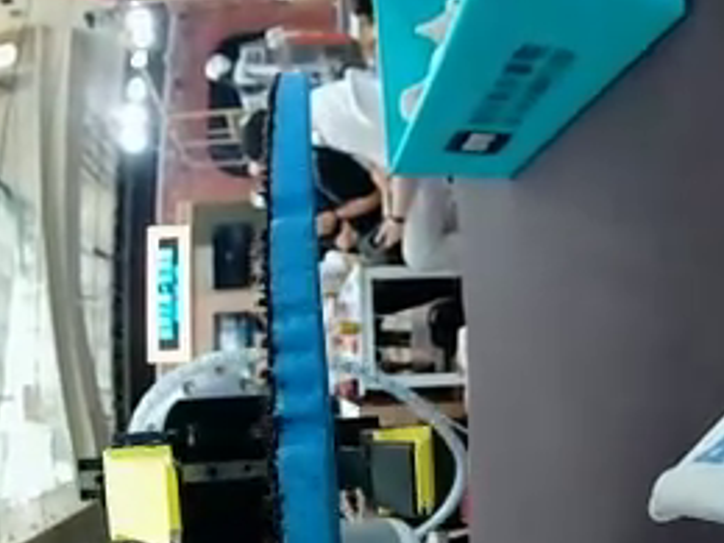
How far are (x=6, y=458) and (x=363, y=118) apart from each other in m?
6.06

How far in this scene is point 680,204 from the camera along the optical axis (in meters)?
0.34

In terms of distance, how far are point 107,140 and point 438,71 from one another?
23.926ft

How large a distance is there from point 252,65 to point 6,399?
4.67 m

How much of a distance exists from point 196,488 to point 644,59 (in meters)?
0.40

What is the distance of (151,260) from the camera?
7.03m

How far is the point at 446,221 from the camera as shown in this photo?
2.38 metres

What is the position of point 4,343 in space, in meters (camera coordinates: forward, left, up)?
(5.980, 4.217, -0.701)

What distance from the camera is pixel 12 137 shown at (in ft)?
19.30

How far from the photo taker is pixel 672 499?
106 mm

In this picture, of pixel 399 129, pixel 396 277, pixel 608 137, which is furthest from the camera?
pixel 396 277

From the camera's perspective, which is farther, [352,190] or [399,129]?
[352,190]

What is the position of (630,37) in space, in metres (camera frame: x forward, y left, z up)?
(0.350, -0.182, 0.167)

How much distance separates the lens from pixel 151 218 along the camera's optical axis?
7.15 metres

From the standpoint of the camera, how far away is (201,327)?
7000mm

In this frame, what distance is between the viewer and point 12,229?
6153 mm

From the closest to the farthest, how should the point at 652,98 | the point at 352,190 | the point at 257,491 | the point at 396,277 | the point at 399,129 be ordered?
the point at 257,491 < the point at 652,98 < the point at 399,129 < the point at 396,277 < the point at 352,190

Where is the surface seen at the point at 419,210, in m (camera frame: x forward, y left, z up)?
(2.320, -0.226, 0.246)

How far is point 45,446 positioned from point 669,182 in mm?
7467

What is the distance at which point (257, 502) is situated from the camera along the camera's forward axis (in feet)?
0.72

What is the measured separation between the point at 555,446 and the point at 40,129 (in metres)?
6.91

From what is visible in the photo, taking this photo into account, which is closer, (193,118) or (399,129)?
(399,129)

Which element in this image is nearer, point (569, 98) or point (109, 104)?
point (569, 98)
